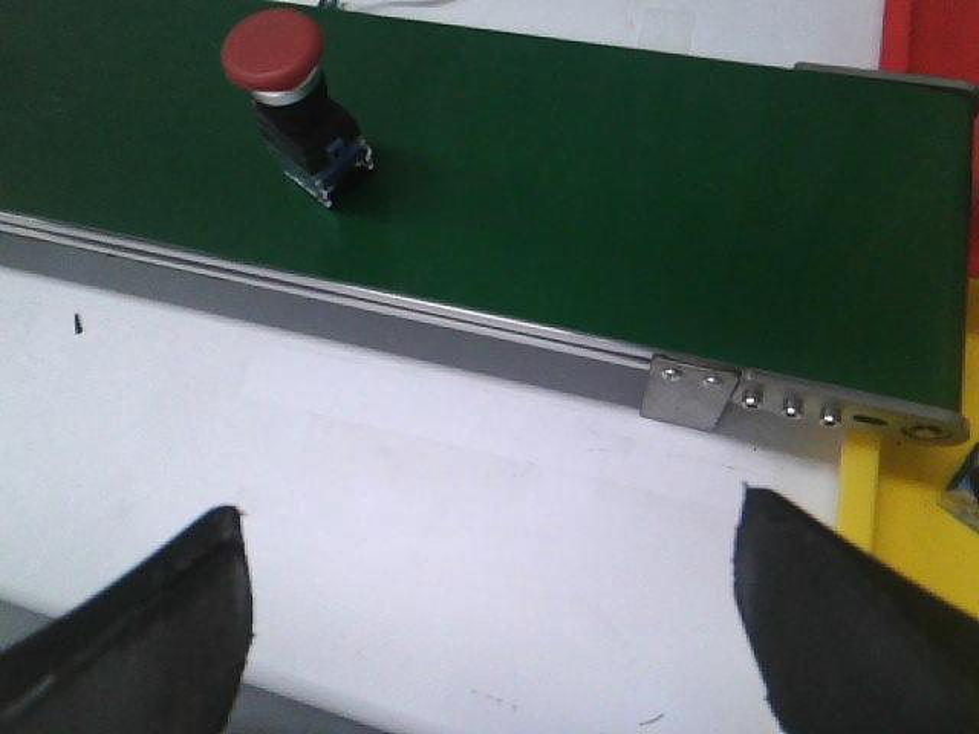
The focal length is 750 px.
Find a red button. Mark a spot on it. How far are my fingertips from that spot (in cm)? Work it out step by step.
Where the fingertips would meet: at (503, 555), depth ≈ 11.7 cm
Red button: at (273, 49), depth ≈ 27.1 cm
Ahead = object depth - fingertip depth = 27.1 - 11.7 = 15.4 cm
Right of the fingertips ≈ -7.8 cm
Down from the fingertips ≈ -13.9 cm
Distance = √(ahead² + right² + down²) = √(15.4² + (-7.8)² + (-13.9)²) = 22.2 cm
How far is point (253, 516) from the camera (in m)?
0.356
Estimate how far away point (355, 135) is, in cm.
30.9
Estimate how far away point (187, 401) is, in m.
0.385
